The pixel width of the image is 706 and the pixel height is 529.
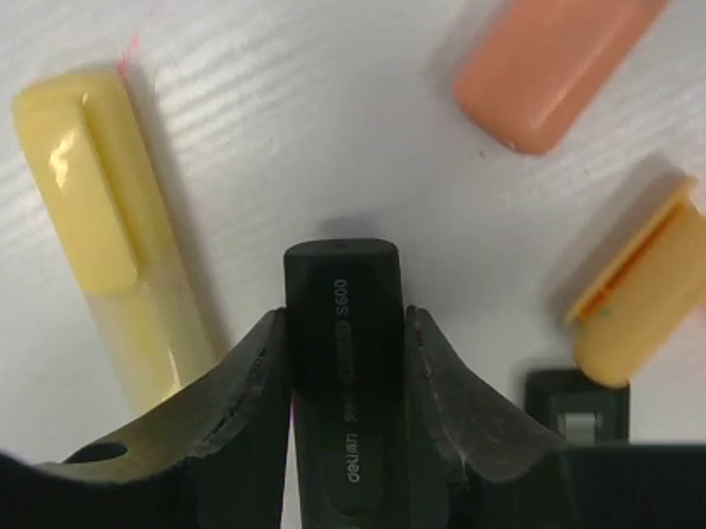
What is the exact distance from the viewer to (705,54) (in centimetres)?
13.0

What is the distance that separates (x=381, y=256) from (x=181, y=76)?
0.188ft

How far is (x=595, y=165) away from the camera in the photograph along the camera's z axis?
0.140 meters

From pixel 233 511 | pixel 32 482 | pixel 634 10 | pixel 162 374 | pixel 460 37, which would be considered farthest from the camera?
pixel 162 374

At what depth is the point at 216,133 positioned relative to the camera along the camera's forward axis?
5.69 inches

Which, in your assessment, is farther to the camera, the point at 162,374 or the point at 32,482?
the point at 162,374

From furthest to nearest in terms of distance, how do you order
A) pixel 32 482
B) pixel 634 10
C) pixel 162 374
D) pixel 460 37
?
pixel 162 374
pixel 460 37
pixel 634 10
pixel 32 482

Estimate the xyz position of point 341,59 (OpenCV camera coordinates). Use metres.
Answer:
(-0.002, -0.042, 0.137)

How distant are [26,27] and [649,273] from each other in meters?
0.138

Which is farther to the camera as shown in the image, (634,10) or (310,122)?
(310,122)

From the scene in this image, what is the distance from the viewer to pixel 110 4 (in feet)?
0.447

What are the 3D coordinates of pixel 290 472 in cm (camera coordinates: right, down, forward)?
(-1.6, 5.4, 17.6)

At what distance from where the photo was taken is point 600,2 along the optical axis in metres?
0.113

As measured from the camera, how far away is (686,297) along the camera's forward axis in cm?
12.9

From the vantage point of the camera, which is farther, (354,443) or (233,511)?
(354,443)

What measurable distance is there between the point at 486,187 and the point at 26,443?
0.449 feet

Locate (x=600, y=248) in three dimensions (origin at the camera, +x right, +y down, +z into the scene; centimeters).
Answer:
(5.5, -0.4, 14.7)

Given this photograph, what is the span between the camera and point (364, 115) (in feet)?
0.461

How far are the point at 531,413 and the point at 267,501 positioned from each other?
79 millimetres

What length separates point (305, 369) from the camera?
0.143m

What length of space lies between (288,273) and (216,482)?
72 mm

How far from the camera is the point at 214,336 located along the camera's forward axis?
6.36 inches

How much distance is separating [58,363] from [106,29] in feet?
0.273
